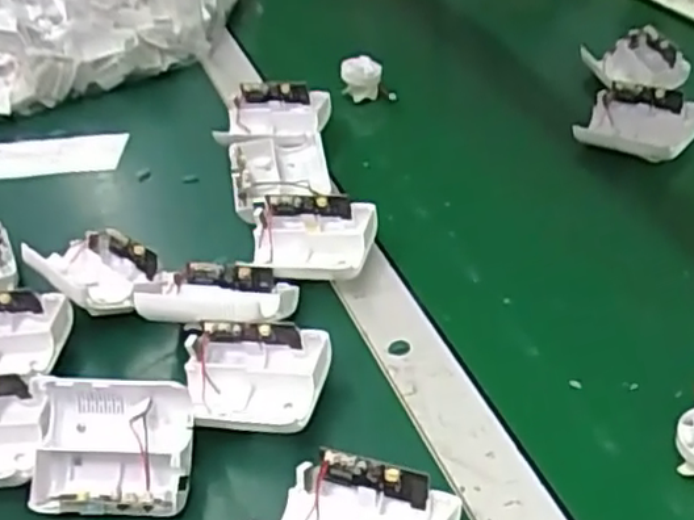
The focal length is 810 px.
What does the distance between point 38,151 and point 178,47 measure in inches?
6.69

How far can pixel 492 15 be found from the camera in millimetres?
1144

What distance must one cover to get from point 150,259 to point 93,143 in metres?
0.21

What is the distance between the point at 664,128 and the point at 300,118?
288 millimetres

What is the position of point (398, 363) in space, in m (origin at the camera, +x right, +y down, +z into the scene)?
(0.031, 0.062, 0.484)

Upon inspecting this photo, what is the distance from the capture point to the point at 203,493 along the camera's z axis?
0.44m

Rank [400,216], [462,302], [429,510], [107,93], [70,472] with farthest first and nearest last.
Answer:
[107,93], [400,216], [462,302], [70,472], [429,510]

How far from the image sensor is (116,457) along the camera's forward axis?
16.89 inches

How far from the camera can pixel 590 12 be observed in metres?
1.10

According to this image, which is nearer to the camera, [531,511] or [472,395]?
[531,511]

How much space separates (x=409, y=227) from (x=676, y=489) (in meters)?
0.28

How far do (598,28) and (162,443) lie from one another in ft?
3.05

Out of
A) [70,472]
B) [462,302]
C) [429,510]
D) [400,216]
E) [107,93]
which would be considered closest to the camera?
[429,510]

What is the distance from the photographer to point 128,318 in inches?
20.74

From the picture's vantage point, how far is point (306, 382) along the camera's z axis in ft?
1.47

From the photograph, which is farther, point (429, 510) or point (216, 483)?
point (216, 483)

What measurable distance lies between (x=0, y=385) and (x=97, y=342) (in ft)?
0.26

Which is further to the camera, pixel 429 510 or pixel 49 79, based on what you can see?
pixel 49 79

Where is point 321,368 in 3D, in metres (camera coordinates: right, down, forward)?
(-0.014, 0.061, 0.453)

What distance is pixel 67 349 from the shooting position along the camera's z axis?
54.1cm

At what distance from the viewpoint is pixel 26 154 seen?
722 millimetres

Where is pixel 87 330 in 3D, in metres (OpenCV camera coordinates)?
(-0.166, 0.046, 0.536)

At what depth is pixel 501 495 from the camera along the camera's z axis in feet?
1.31
